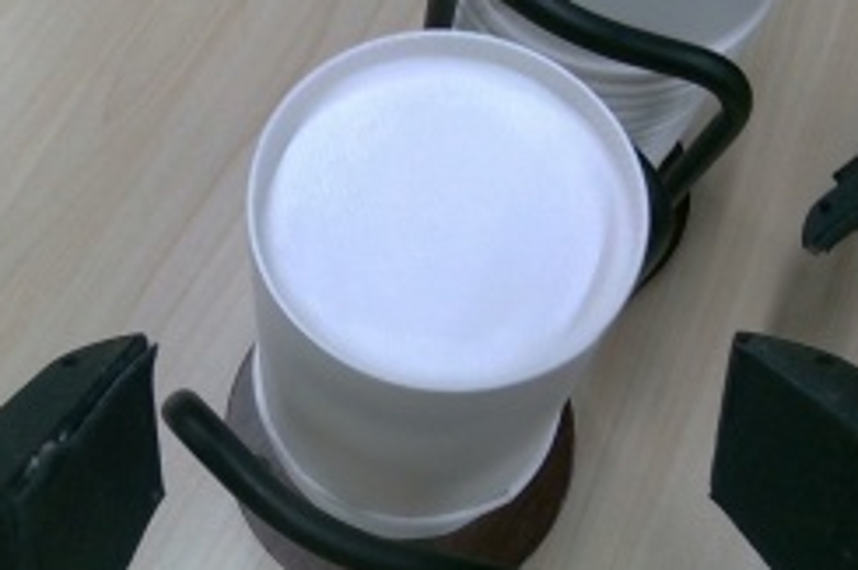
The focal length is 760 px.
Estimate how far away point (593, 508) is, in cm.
23.7
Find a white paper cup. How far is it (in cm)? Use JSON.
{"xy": [450, 201], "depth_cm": 11.4}
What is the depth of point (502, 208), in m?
0.11
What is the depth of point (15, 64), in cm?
28.8
